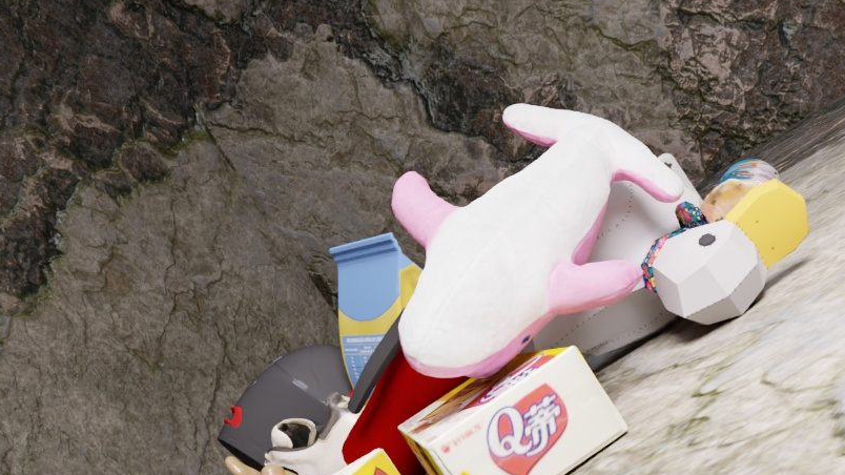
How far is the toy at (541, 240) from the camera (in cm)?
68.7
